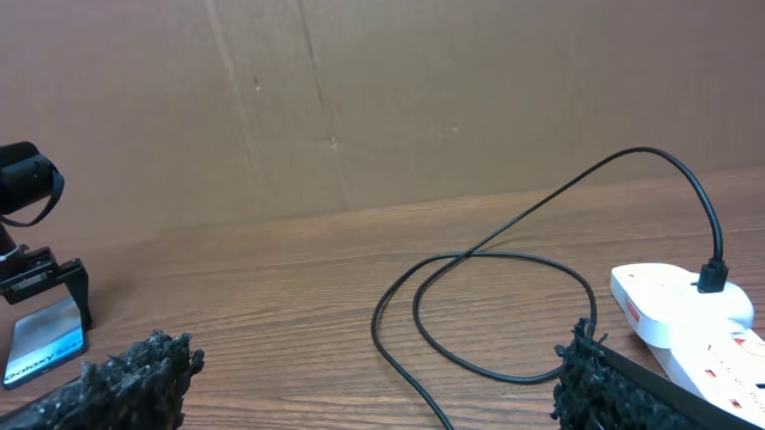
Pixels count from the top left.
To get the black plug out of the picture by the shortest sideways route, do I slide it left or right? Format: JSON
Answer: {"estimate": "right"}
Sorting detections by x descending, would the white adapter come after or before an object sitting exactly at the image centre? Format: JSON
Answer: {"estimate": "before"}
